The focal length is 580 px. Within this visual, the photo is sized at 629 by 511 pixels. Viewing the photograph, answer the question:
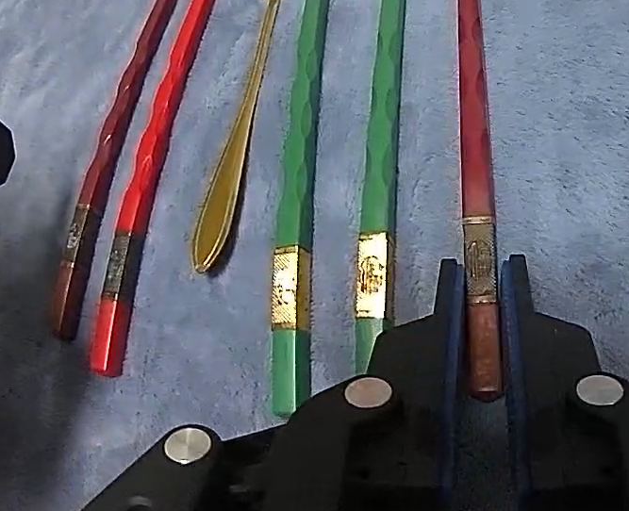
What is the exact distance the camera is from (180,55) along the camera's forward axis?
0.591 ft

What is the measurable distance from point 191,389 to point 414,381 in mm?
78

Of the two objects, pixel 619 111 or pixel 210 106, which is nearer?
pixel 619 111

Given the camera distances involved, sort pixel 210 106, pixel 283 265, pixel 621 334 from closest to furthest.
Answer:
pixel 621 334 < pixel 283 265 < pixel 210 106

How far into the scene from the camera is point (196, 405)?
5.63 inches

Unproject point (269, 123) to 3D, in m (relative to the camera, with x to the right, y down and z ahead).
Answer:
(-0.013, -0.037, 0.163)

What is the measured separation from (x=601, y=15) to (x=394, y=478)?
0.135 metres

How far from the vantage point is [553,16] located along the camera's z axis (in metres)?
0.142

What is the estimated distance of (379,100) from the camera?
15.0 cm

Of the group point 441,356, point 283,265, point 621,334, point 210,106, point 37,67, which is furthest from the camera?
point 37,67

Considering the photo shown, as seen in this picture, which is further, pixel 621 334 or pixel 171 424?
pixel 171 424

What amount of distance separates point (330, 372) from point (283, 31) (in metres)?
0.105

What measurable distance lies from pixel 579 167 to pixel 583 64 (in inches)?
1.21

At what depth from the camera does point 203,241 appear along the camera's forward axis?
154 mm

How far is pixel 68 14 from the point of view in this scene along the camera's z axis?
22.3 cm

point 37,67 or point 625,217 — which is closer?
point 625,217

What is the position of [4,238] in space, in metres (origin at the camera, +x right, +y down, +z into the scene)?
(-0.113, 0.000, 0.190)

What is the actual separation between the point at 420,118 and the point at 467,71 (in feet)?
0.059

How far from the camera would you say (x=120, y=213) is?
16.6cm

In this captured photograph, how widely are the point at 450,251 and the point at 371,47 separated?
6.7 cm

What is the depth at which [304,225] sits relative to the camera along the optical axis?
14.5 centimetres

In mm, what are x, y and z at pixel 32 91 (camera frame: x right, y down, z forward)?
(-118, -57, 212)

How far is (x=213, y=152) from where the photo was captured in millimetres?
167
